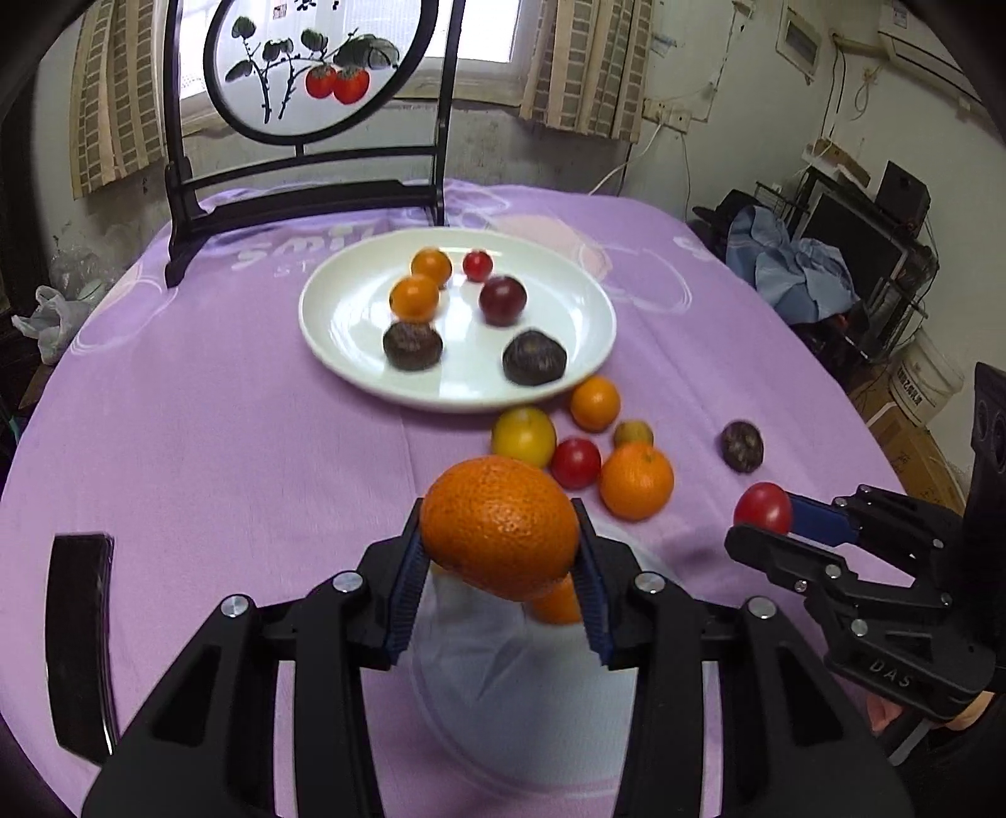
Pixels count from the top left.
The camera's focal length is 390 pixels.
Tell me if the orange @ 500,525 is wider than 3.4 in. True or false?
false
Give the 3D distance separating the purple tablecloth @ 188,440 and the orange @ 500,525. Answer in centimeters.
24 cm
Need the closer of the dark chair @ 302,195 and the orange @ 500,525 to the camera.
the orange
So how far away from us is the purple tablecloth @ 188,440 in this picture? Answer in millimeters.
204 mm
